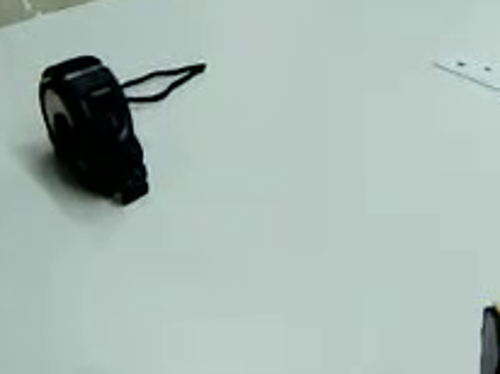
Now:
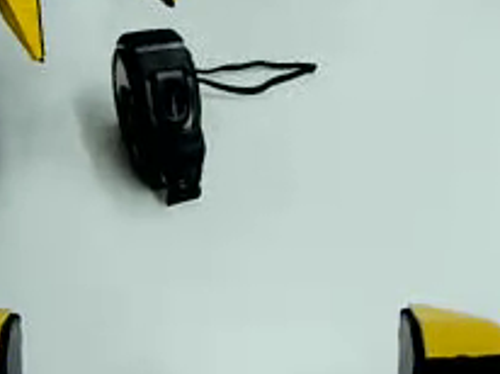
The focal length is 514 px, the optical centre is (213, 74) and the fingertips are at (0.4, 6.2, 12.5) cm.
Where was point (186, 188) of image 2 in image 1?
[136, 186]
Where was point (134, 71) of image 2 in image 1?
[69, 96]
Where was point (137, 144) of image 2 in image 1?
[82, 159]
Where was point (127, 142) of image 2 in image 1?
[69, 161]
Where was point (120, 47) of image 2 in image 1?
[45, 80]
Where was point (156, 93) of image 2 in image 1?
[93, 109]
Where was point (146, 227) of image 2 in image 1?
[106, 232]
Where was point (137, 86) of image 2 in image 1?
[73, 108]
